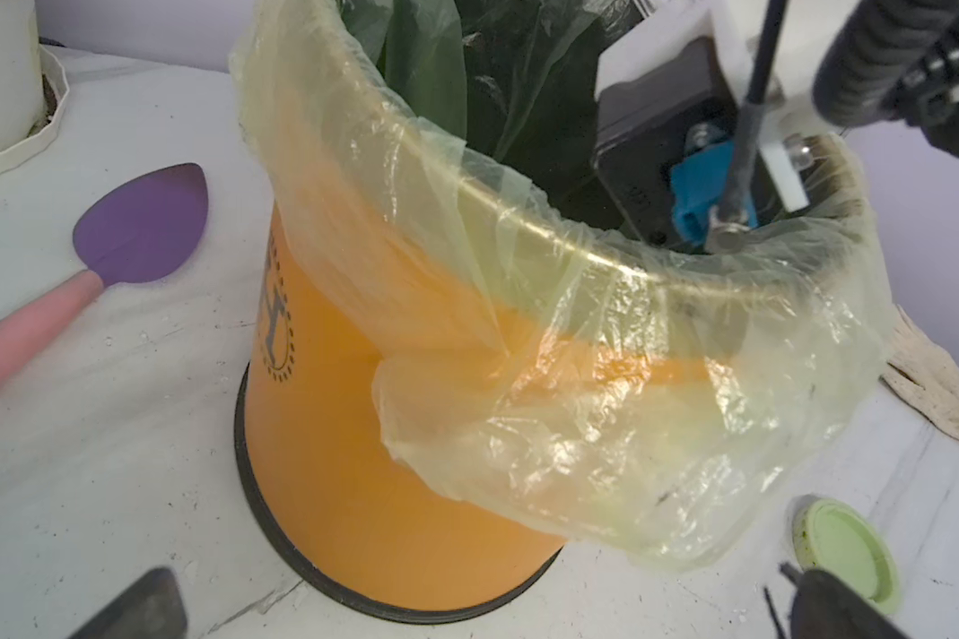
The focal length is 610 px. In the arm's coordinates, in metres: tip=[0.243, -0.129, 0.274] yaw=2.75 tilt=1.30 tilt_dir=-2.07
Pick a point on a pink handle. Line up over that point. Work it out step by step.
Pink handle: at (68, 291)
Spot straight below the gripper: below the image
Error right in the image ≈ -0.182 m
Error up in the image ≈ 0.214 m
Image right, in the arm's axes = (cos(yaw), sin(yaw)) = (cos(2.75), sin(2.75)) = (-0.924, 0.382)
Image up, in the arm's axes = (-sin(yaw), cos(yaw)) = (-0.382, -0.924)
Move = error right × image right + error up × image up = -0.182 × (-0.924, 0.382) + 0.214 × (-0.382, -0.924) = (0.086, -0.267) m
Goal = tip + move = (0.243, -0.129) + (0.086, -0.267) = (0.329, -0.396) m
Length of the move = √(0.086² + (-0.267)²) = 0.281 m
Lined up before moving (within 0.02 m)? 0.281 ≥ 0.02, so no
